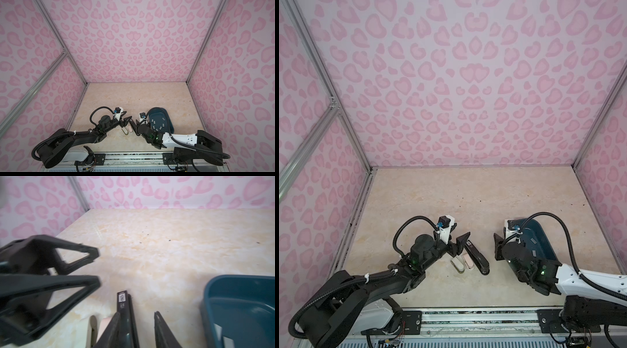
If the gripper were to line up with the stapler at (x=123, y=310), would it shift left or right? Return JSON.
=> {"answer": "left"}
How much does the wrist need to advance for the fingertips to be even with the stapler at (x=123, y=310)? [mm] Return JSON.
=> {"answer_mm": 65}
